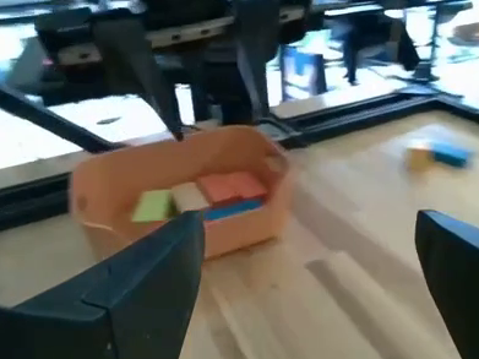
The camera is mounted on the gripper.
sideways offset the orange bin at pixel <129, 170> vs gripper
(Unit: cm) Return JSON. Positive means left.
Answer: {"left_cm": 17.8}
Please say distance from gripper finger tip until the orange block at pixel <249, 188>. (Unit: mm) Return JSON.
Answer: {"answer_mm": 342}
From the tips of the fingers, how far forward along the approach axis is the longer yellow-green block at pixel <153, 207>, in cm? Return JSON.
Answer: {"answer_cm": 28.1}
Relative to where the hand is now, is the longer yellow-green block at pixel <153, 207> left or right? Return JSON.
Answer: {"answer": "left"}
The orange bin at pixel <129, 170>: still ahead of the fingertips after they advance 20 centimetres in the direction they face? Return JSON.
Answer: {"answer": true}
